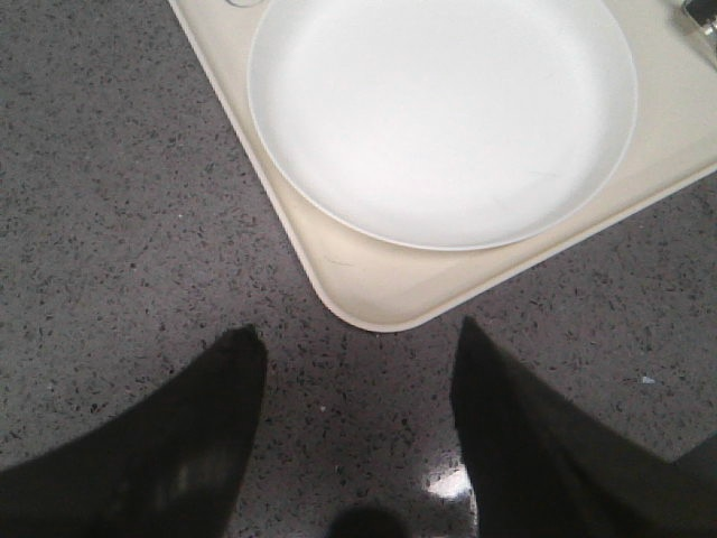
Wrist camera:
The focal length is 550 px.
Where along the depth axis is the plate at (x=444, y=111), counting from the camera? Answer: 278mm.
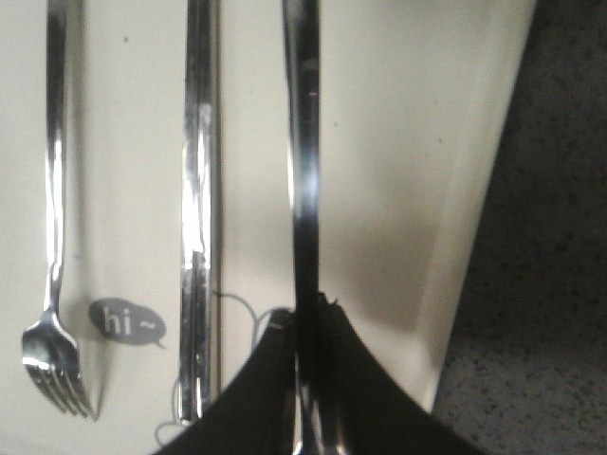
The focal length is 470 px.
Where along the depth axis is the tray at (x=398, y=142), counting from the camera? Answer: 144mm.
